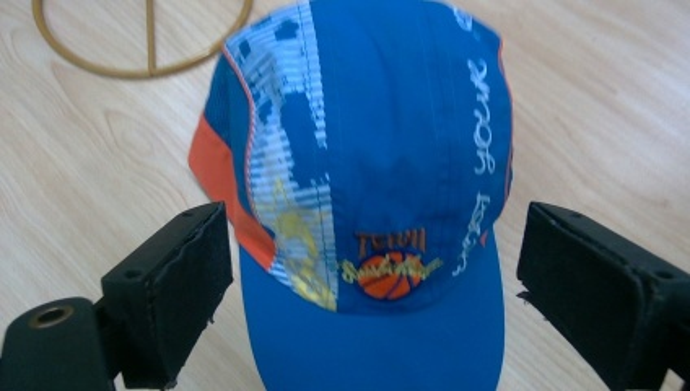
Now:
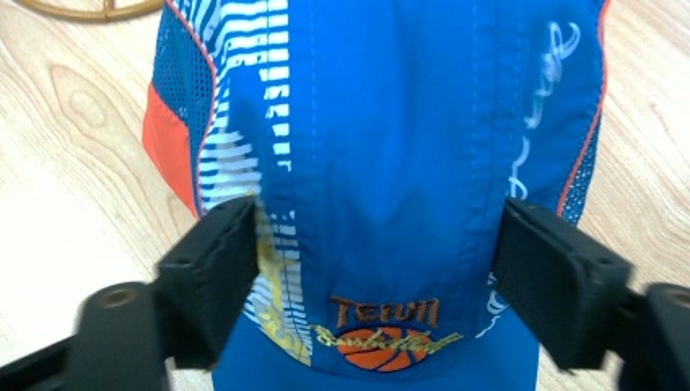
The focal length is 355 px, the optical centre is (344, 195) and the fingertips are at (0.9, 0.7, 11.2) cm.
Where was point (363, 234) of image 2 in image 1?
[375, 183]
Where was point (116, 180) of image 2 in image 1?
[162, 193]
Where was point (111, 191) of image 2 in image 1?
[159, 202]
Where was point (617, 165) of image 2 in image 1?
[539, 160]
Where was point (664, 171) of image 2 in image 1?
[571, 162]
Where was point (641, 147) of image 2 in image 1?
[554, 147]
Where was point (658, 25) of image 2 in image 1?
[551, 66]
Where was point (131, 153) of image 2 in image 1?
[173, 173]
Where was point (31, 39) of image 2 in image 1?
[90, 94]
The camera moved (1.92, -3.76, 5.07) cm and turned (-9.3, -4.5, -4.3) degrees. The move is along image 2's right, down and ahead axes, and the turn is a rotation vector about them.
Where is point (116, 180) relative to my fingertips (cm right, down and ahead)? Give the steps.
Match in image 1: (162, 193)
Lens distortion: small
Corrected for the turn = (162, 193) rotated by (9.3, 4.5, 4.3) degrees = (196, 124)
Parallax in x = 196 - 116 = 80 px
Pixels from centre = 196 - 344 = -148 px
Depth = (focal length · move right - pixels from centre · move ahead) / parallax = (355 · 1.92 - (-148) · 5.07) / 80 = (681.6 - (-750.36)) / 80 = 1431.96 / 80 = 17.9 cm
Right of the camera = (x - centre x) · depth / focal length = (116 - 344) · 17.9 / 355 = -11.5 cm
Down from the camera = (y - centre y) · depth / focal length = (180 - 195) · 17.9 / 355 = -0.8 cm
From the fingertips = (right, down, depth) - fingertips = (-11.5, -0.8, 17.9) - (0.9, 0.7, 11.2) = (-12.4, -1.5, 6.7) cm
Between the fingers? no
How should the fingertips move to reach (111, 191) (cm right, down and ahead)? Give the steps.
Match in image 1: (159, 202)
Lens distortion: small
Corrected for the turn = (159, 202) rotated by (9.3, 4.5, 4.3) degrees = (193, 132)
Parallax in x = 193 - 111 = 82 px
Pixels from centre = 193 - 344 = -151 px
Depth = (focal length · move right - pixels from centre · move ahead) / parallax = (355 · 1.92 - (-151) · 5.07) / 82 = (681.6 - (-765.57)) / 82 = 1447.17 / 82 = 17.6 cm
Right of the camera = (x - centre x) · depth / focal length = (111 - 344) · 17.6 / 355 = -11.6 cm
Down from the camera = (y - centre y) · depth / focal length = (191 - 195) · 17.6 / 355 = -0.2 cm
From the fingertips = (right, down, depth) - fingertips = (-11.6, -0.2, 17.6) - (0.9, 0.7, 11.2) = (-12.5, -0.9, 6.4) cm
Between the fingers? no
